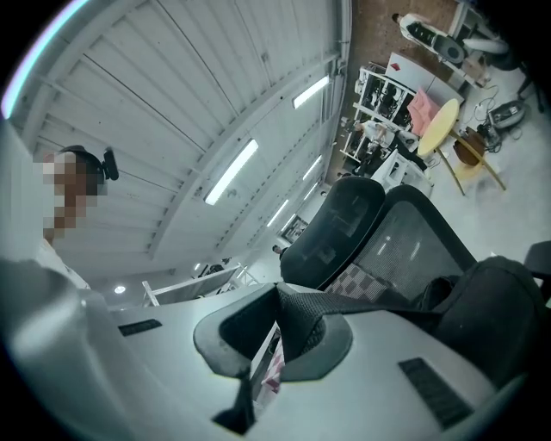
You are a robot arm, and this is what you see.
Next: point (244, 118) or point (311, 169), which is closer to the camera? point (244, 118)
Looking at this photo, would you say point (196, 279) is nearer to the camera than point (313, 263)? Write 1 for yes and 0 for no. 0
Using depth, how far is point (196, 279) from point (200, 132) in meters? 2.00 metres
